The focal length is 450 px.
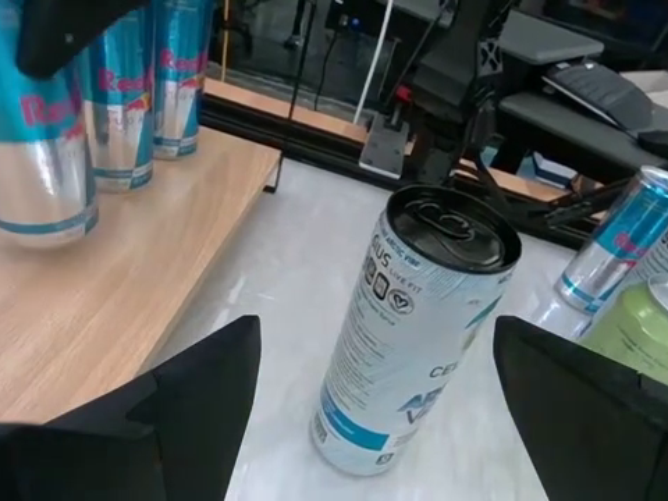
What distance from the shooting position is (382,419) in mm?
207

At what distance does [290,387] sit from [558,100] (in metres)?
0.79

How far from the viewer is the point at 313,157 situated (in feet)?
1.71

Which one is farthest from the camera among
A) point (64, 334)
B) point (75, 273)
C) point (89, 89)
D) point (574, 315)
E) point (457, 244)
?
point (574, 315)

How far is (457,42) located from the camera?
44.0 cm

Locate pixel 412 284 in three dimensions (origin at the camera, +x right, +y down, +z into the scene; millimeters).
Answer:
(28, 12, 160)

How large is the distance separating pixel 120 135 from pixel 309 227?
0.18 metres

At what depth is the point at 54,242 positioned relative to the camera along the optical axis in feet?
0.74

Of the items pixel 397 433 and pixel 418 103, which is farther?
pixel 418 103

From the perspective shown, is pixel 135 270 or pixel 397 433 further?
pixel 135 270

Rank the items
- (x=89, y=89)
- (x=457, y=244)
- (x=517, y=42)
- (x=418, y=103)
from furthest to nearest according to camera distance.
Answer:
(x=517, y=42) > (x=418, y=103) > (x=89, y=89) > (x=457, y=244)

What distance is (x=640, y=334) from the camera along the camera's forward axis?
0.23 m

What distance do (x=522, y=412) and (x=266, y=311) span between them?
0.25 m

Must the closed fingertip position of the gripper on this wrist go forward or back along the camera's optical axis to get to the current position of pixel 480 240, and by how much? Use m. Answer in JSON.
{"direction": "forward", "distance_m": 0.059}

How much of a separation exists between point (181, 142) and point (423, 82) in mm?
259

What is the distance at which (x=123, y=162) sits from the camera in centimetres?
30.0

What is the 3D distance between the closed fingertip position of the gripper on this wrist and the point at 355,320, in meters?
0.08

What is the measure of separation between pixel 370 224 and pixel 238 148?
0.15 meters

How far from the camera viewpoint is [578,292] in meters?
0.42

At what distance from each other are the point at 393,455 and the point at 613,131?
751 mm

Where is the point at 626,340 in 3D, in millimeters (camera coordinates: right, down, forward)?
(156, 48, 237)

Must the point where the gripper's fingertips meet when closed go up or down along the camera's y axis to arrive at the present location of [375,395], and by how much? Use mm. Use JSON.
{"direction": "down", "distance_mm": 44}

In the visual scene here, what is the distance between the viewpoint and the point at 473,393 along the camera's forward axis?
0.31 m

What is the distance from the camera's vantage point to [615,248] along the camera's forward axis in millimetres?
390

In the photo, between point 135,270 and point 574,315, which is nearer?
point 135,270

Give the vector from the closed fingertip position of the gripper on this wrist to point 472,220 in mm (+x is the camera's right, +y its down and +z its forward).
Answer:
(44, -32, 68)

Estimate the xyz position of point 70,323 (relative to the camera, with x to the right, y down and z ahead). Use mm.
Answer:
(-127, 35, 215)
